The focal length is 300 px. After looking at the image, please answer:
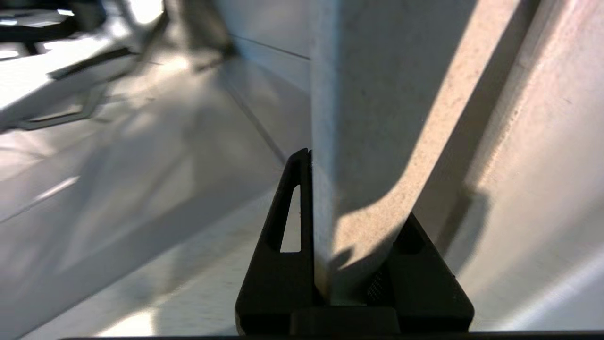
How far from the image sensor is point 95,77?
24.34 inches

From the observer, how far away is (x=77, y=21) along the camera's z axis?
0.54m

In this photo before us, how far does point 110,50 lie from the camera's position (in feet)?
1.94

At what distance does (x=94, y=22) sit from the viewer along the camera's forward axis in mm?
549

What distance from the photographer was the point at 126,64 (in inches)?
24.71

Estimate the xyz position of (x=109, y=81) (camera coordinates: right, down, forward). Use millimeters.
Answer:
(-407, -193, 645)

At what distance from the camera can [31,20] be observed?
0.52 metres

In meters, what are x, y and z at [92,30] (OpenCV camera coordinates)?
(-0.383, -0.261, 0.556)

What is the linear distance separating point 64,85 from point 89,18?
153 mm

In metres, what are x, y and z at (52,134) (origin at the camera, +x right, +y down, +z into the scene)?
(-0.606, -0.093, 0.740)

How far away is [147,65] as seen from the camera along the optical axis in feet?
2.22

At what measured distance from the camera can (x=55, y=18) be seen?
526 mm

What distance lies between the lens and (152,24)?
597mm
